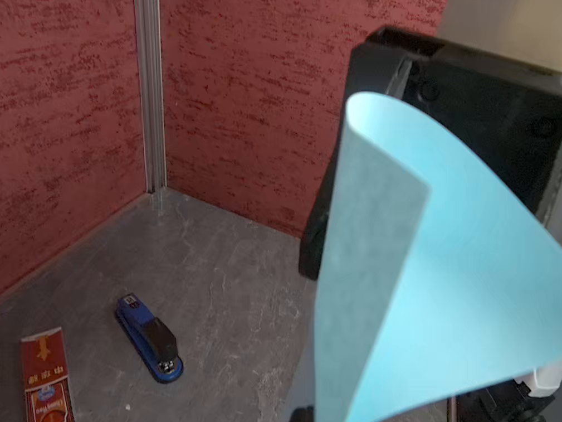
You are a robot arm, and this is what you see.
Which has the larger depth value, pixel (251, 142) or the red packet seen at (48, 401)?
Pixel (251, 142).

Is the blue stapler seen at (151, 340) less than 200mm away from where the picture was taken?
No.

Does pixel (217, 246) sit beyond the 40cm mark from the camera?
Yes.

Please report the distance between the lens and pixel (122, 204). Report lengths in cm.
88.8cm.

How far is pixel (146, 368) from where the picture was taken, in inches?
22.6in.

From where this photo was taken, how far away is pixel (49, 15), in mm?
605mm.

